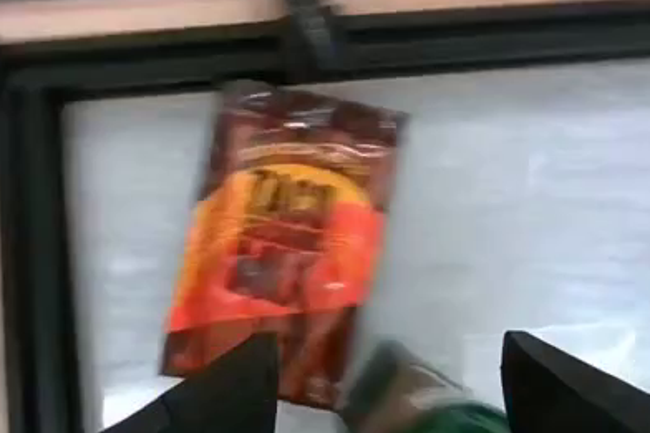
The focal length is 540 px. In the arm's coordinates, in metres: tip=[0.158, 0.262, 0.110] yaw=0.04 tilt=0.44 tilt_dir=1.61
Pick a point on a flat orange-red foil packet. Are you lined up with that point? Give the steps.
Flat orange-red foil packet: pixel (282, 239)
Where the gripper would land: (372, 337)
Error right in the picture: about -0.035 m
Error up in the picture: about 0.038 m
Picture right, in the arm's axes = (cos(yaw), sin(yaw)) = (cos(0.04), sin(0.04)) = (0.999, 0.040)
Picture up, in the arm's axes = (-sin(yaw), cos(yaw)) = (-0.040, 0.999)
Move = error right * picture right + error up * picture up = -0.035 * (0.999, 0.040) + 0.038 * (-0.040, 0.999) = (-0.036, 0.037) m
Goal = tip + move = (0.158, 0.262) + (-0.036, 0.037) = (0.122, 0.299) m
Length of the move = sqrt((-0.036)^2 + 0.037^2) = 0.052 m
Lined up (within 0.02 m)? 0.052 >= 0.02, so no
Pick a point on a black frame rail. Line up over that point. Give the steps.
Black frame rail: pixel (30, 246)
Where the gripper would land: (372, 337)
Error right in the picture: about -0.137 m
Error up in the picture: about 0.036 m
Picture right, in the arm's axes = (cos(yaw), sin(yaw)) = (cos(0.04), sin(0.04)) = (0.999, 0.040)
Picture up, in the arm's axes = (-sin(yaw), cos(yaw)) = (-0.040, 0.999)
Move = error right * picture right + error up * picture up = -0.137 * (0.999, 0.040) + 0.036 * (-0.040, 0.999) = (-0.138, 0.030) m
Goal = tip + move = (0.158, 0.262) + (-0.138, 0.030) = (0.020, 0.292) m
Length of the move = sqrt((-0.138)^2 + 0.030^2) = 0.141 m
Lined up before the move (within 0.02 m)? 0.141 >= 0.02, so no
